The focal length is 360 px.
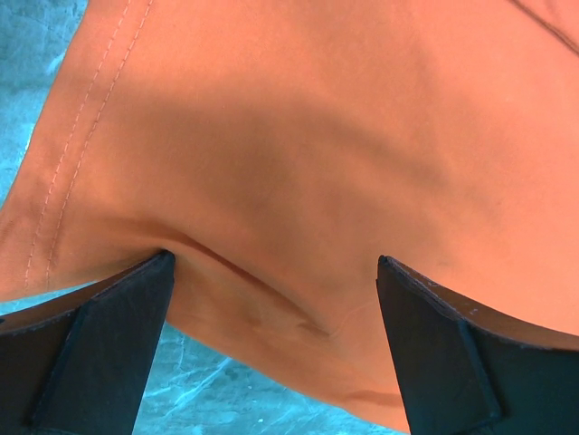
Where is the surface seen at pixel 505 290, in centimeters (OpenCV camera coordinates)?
(12.7, 4.1, 20.6)

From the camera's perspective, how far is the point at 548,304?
0.718 feet

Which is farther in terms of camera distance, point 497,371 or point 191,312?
point 191,312

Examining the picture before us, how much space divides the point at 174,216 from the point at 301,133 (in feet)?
0.206

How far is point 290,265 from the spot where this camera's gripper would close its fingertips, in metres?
0.019

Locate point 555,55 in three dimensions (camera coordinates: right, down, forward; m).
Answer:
(0.123, -0.075, 0.161)

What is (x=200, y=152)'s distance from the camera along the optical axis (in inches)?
5.54

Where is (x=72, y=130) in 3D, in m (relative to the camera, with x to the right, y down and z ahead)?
(-0.078, -0.032, 0.127)

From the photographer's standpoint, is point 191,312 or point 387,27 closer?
point 387,27

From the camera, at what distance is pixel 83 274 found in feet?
0.470

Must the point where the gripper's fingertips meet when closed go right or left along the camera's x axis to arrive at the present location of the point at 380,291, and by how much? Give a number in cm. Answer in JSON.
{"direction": "right", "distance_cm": 4.4}

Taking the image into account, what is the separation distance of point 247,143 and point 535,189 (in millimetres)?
154

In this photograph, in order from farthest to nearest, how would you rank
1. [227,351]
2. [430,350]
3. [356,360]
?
[356,360] > [227,351] > [430,350]

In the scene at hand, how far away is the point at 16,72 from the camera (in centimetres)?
11.8

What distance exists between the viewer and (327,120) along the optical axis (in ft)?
0.485

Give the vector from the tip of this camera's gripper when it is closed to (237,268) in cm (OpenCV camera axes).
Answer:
(-1.7, 0.4, 1.1)

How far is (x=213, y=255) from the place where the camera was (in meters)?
0.156

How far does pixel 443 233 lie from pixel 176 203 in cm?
13.1

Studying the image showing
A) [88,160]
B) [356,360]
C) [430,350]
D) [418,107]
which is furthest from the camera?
[356,360]

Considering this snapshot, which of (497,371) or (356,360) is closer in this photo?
(497,371)

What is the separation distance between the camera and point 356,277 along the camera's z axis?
0.586ft

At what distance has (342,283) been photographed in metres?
0.178

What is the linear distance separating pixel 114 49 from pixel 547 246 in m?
0.236

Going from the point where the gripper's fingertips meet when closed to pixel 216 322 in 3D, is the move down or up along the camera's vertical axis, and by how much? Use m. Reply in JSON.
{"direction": "down", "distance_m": 0.031}

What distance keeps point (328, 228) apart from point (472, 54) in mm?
98

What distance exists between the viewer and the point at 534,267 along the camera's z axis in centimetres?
20.5

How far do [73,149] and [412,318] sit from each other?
0.429ft
